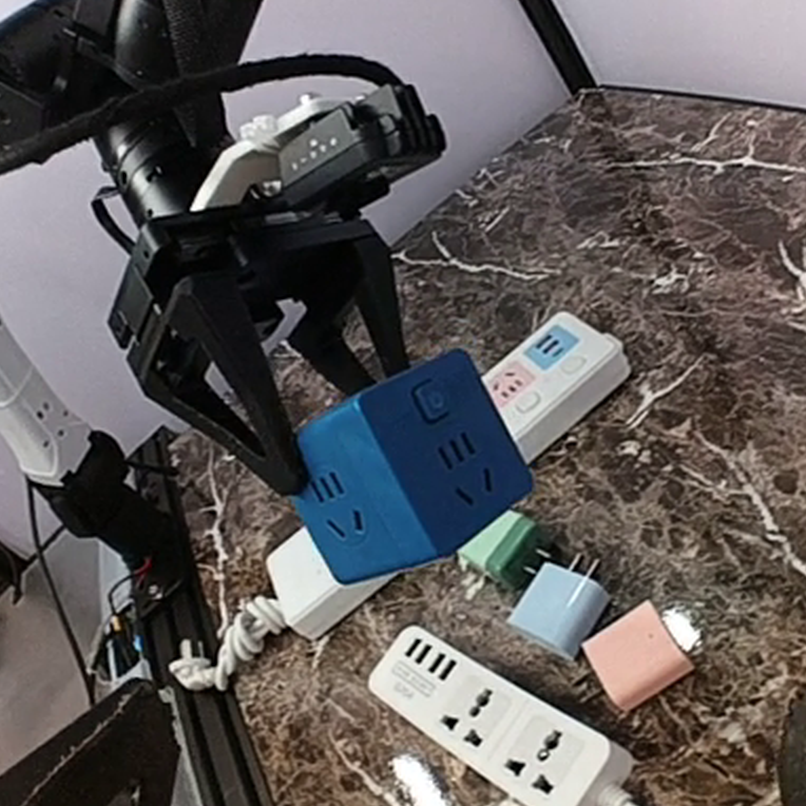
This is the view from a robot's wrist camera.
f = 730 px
To switch this shot from landscape to portrait, suppose you rotate it a quarter turn to the right, clockwise. Would the dark blue plug block @ (416, 465) then sit below or above the small white socket strip @ (547, 760)? -> above
Would moving the small white socket strip @ (547, 760) leftward in the camera view bring it horizontally closer to the dark blue plug block @ (416, 465)? -> yes
